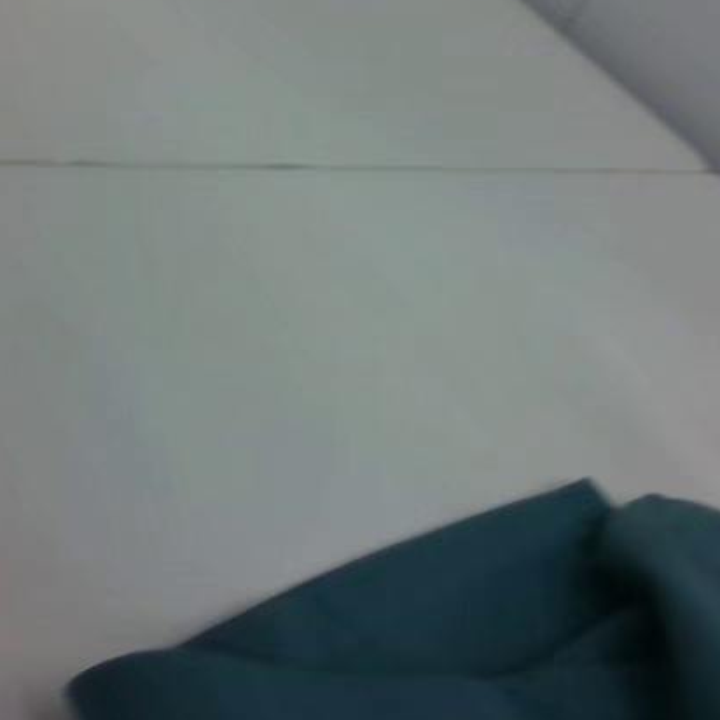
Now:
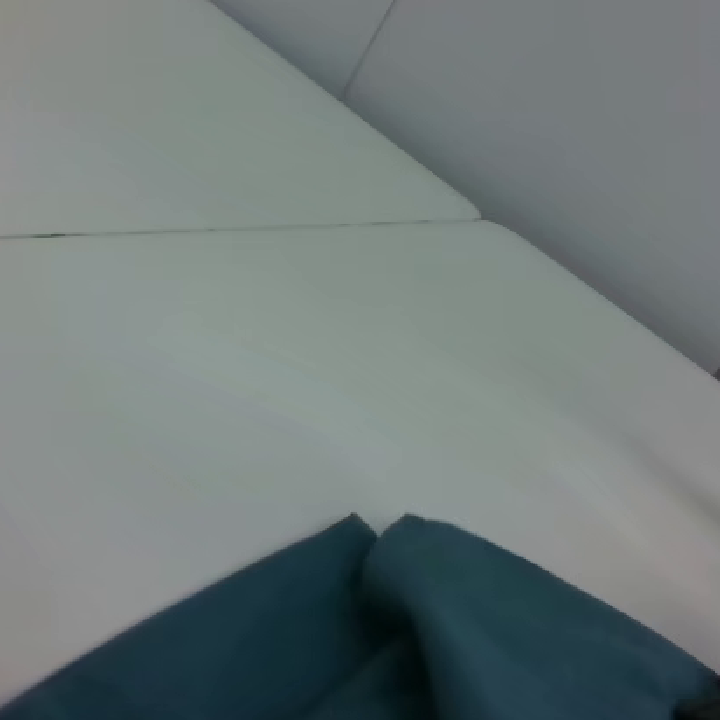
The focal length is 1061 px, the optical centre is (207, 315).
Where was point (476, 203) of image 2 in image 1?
[704, 153]
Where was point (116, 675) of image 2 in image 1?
[365, 610]
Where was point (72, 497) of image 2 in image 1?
[316, 432]
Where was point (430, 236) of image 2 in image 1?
[657, 188]
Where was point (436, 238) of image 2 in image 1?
[662, 190]
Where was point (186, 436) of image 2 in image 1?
[419, 381]
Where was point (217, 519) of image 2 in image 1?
[451, 468]
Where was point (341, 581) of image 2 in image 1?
[574, 542]
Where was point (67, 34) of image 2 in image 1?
out of view
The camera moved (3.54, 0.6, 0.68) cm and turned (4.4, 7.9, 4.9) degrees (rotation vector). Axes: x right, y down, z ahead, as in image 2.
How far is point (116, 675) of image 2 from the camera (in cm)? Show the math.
Match in image 1: (365, 610)
Lens distortion: small
Corrected for the turn = (365, 610) rotated by (-4.4, -7.9, -4.9) degrees = (248, 687)
Parallax in x = 248 − 116 = 132 px
Pixels from centre = 248 − 207 = 41 px
Depth = (focal length × move right − pixels from centre × move ahead) / parallax = (1061 × 3.54 − 41 × 0.68) / 132 = (3755.94 − 27.88) / 132 = 3728.06 / 132 = 28.2 cm
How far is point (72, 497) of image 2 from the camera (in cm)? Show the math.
Match in image 1: (316, 432)
Lens distortion: small
Corrected for the turn = (316, 432) rotated by (-4.4, -7.9, -4.9) degrees = (183, 511)
Parallax in x = 183 − 72 = 111 px
Pixels from centre = 183 − 207 = -24 px
Depth = (focal length × move right − pixels from centre × move ahead) / parallax = (1061 × 3.54 − (-24) × 0.68) / 111 = (3755.94 − (-16.32)) / 111 = 3772.26 / 111 = 34.0 cm
